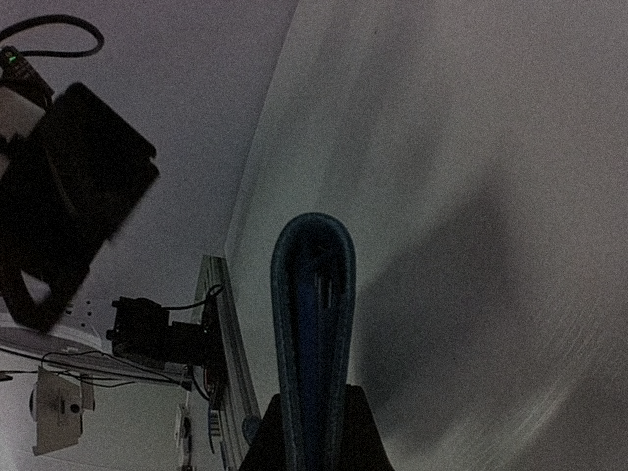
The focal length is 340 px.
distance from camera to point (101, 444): 113.9 centimetres
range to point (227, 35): 47.3 centimetres
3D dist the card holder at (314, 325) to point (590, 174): 8.6 centimetres
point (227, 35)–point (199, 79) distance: 8.7 centimetres
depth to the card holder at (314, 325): 7.1 centimetres
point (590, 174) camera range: 7.1 centimetres
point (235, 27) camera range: 47.2 centimetres
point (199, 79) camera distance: 49.0 centimetres
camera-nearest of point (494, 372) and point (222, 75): point (494, 372)
